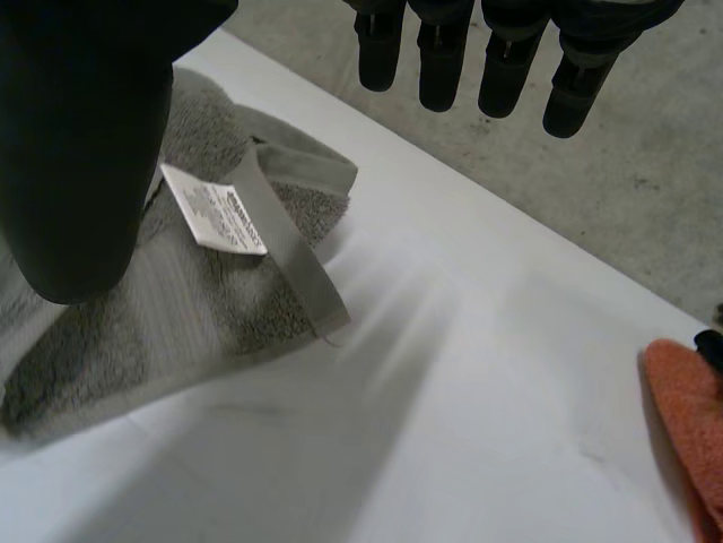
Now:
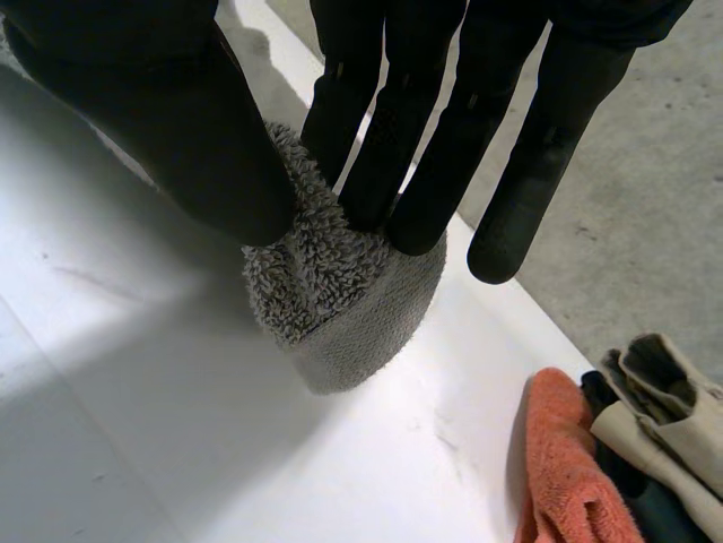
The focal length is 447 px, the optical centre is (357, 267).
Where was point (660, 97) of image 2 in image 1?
[690, 26]
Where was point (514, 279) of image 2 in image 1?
[581, 249]
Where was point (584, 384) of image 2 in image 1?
[700, 347]
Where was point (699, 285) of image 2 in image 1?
out of view
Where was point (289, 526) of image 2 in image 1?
out of view
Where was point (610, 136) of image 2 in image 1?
[645, 81]
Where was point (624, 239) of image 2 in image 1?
[689, 179]
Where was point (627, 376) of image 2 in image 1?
out of view
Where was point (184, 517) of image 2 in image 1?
out of view
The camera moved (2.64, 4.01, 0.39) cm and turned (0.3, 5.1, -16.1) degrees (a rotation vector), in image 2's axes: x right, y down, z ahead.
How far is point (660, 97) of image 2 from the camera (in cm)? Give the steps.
Match in image 1: (690, 26)
Lens distortion: small
With the camera's turn undone = (690, 26) rotated by (-0.3, -5.1, 16.1) degrees = (680, 134)
Parallax in y = 134 - 97 = 37 px
Pixels from centre = 134 - 267 = -133 px
Depth = (focal length × move down - pixels from centre × move ahead) / parallax = (447 × 4.01 - (-133) × 0.39) / 37 = (1792.47 - (-51.87)) / 37 = 1844.34 / 37 = 49.8 cm
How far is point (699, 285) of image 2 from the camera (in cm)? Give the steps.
Match in image 1: out of view, so can't triangulate
Estimated depth ≈ 52.7 cm
